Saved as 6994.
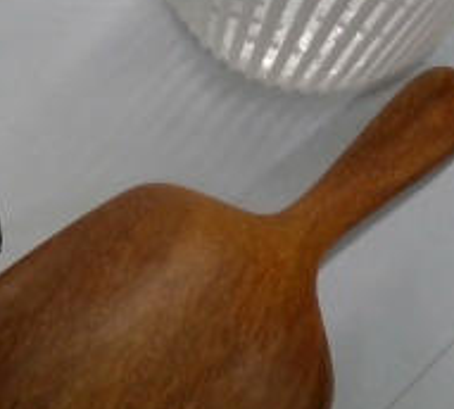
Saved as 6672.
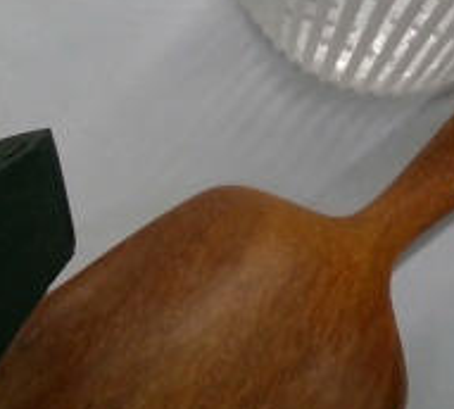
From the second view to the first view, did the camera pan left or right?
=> right
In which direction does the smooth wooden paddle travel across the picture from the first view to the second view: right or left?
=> right
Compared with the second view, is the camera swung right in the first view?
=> yes
